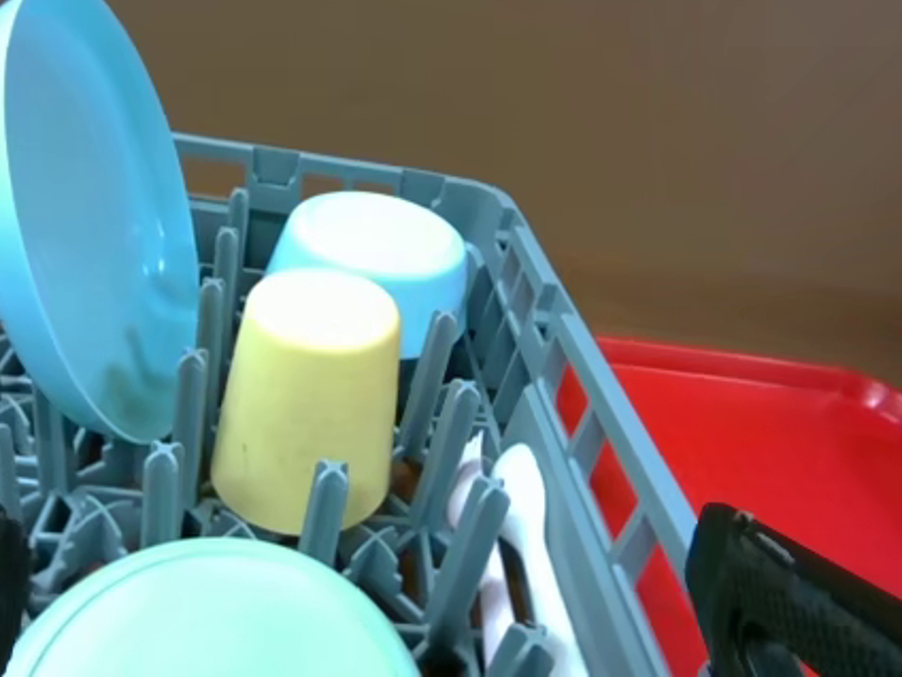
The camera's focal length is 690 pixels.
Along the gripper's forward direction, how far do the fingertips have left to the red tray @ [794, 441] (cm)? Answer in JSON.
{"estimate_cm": 26.7}
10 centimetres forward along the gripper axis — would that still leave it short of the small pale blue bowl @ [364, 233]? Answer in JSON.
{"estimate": true}
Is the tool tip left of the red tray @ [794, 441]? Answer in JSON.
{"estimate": true}
